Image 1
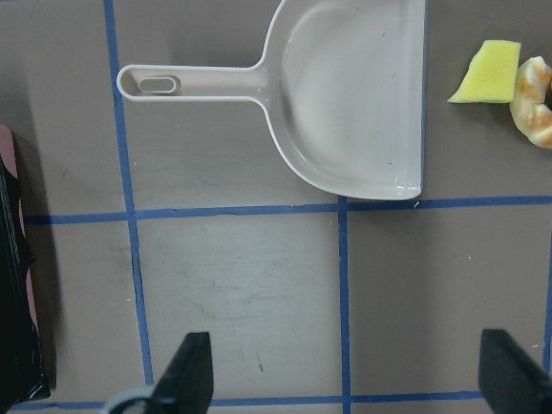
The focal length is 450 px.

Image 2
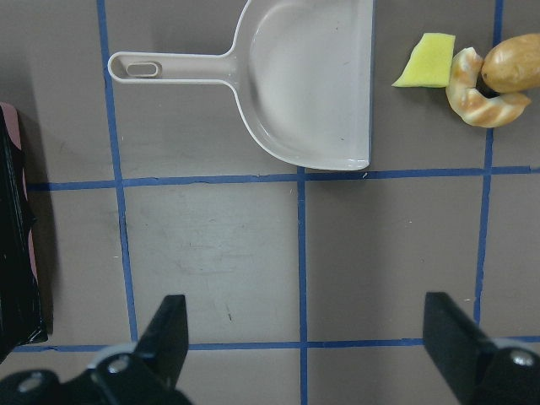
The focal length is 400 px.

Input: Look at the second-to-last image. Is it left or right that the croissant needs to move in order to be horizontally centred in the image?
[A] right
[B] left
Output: B
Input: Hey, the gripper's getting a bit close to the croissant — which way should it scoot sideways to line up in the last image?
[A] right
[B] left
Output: A
